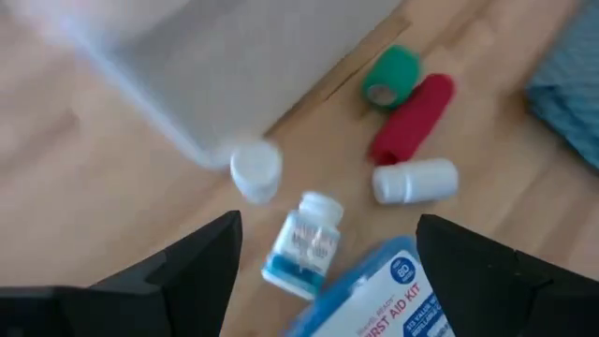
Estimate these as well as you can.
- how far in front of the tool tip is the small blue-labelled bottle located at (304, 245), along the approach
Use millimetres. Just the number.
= 118
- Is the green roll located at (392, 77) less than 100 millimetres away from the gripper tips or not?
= no
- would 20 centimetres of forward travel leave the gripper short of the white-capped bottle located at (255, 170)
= no
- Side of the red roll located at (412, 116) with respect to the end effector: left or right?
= right
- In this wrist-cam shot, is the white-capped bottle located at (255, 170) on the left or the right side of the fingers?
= left
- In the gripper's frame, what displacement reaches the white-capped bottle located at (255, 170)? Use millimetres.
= left by 47, then down by 24, then forward by 123
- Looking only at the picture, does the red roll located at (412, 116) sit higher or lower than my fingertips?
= higher
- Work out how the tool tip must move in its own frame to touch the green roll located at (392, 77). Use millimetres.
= right by 79, then up by 41, then forward by 219
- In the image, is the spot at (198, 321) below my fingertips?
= yes
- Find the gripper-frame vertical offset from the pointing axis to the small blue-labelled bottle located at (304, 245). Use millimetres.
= down by 88
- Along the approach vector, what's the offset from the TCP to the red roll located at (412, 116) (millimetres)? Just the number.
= 209
